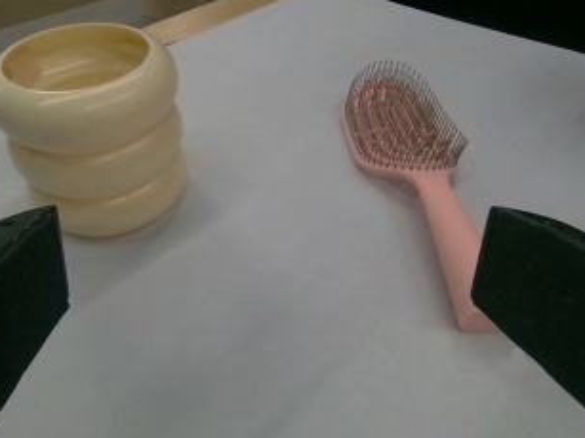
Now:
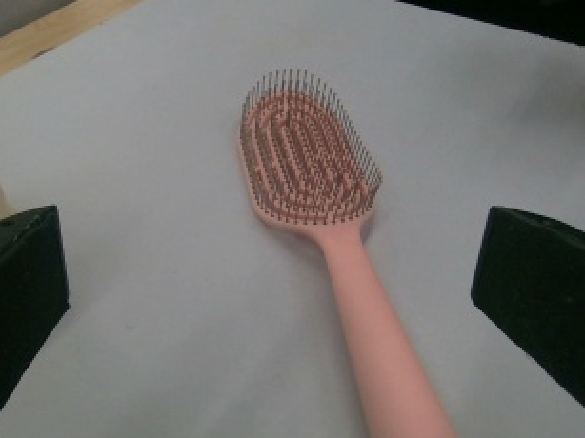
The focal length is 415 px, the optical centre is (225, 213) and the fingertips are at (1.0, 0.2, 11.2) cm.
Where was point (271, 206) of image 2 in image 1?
[373, 158]
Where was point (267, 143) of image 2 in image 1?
[367, 116]
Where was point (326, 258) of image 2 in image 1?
[419, 193]
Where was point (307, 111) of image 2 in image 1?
[403, 93]
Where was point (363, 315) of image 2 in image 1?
[452, 228]
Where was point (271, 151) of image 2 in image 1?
[371, 121]
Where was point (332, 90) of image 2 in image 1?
[425, 80]
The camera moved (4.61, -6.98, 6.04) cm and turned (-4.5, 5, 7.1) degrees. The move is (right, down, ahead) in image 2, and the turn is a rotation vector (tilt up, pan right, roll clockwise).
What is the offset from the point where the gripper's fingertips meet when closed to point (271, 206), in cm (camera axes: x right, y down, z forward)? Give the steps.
Match in image 1: (373, 158)
Lens distortion: small
Without the rotation = (373, 158) rotated by (4.5, -5, -7.1) degrees = (326, 111)
Shift in y = 111 - 206 = -95 px
Pixels from centre = 111 - 213 = -102 px
Depth = (focal length × move down - pixels from centre × move ahead) / shift = (415 × (-6.98) - (-102) × 6.04) / (-95) = (-2896.7 - (-616.08)) / (-95) = -2280.62 / (-95) = 24.0 cm
Right of the camera = (x - centre x) × depth / focal length = (271 - 225) × 24.0 / 415 = 2.7 cm
Down from the camera = (y - centre y) × depth / focal length = (206 - 213) × 24.0 / 415 = -0.4 cm
Offset = (right, down, depth) - fingertips = (2.7, -0.4, 24.0) - (1.0, 0.2, 11.2) = (1.7, -0.6, 12.8) cm
Between the fingers? no
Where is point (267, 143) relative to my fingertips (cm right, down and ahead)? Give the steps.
Match in image 1: (367, 116)
Lens distortion: small
Without the rotation = (367, 116) rotated by (4.5, -5, -7.1) degrees = (316, 69)
Shift in y = 69 - 143 = -74 px
Pixels from centre = 69 - 213 = -144 px
Depth = (focal length × move down - pixels from centre × move ahead) / shift = (415 × (-6.98) - (-144) × 6.04) / (-74) = (-2896.7 - (-869.76)) / (-74) = -2026.94 / (-74) = 27.4 cm
Right of the camera = (x - centre x) × depth / focal length = (267 - 225) × 27.4 / 415 = 2.8 cm
Down from the camera = (y - centre y) × depth / focal length = (143 - 213) × 27.4 / 415 = -4.6 cm
Offset = (right, down, depth) - fingertips = (2.8, -4.6, 27.4) - (1.0, 0.2, 11.2) = (1.8, -4.8, 16.2) cm
Between the fingers? no
